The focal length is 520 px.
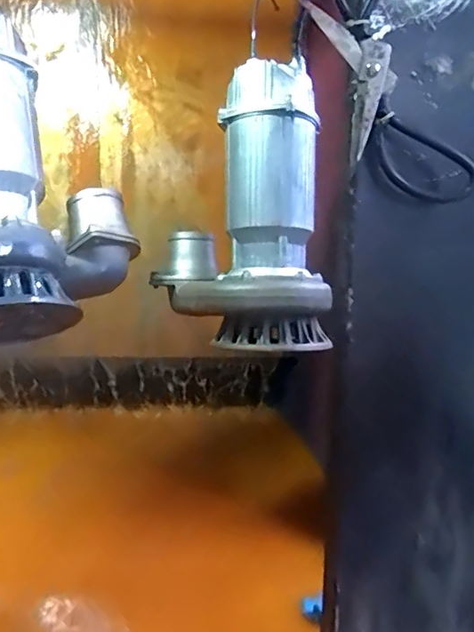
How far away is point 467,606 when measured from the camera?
0.49 metres

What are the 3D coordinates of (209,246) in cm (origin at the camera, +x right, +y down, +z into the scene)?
(-4.2, -10.6, 76.9)

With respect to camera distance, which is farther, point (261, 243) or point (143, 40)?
point (143, 40)

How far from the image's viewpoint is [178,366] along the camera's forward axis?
5.143 ft

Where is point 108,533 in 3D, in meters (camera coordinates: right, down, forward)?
(-0.311, 0.511, 1.318)

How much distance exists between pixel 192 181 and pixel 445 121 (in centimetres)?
104.3

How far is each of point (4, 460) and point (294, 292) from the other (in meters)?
1.15

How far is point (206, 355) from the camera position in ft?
4.85

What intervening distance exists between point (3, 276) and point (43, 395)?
117.3cm

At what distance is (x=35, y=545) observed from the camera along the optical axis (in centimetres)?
124.7

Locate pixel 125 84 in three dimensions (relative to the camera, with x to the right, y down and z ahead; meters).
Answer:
(-0.303, -0.633, 1.343)

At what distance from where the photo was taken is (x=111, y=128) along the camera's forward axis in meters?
1.36

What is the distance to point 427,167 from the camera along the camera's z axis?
0.42m

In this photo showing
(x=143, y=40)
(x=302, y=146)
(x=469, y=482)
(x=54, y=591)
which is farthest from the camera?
(x=143, y=40)

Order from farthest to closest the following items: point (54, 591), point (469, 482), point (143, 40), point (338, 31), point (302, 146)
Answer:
point (143, 40) > point (54, 591) > point (302, 146) > point (469, 482) > point (338, 31)

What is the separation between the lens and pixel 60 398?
1.61 m

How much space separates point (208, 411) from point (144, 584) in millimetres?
595

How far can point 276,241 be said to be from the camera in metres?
0.68

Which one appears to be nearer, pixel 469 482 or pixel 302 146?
pixel 469 482

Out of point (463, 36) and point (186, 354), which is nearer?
point (463, 36)

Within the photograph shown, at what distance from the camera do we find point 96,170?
1.35m

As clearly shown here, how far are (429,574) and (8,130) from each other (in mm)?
598

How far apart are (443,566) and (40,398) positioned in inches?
53.28
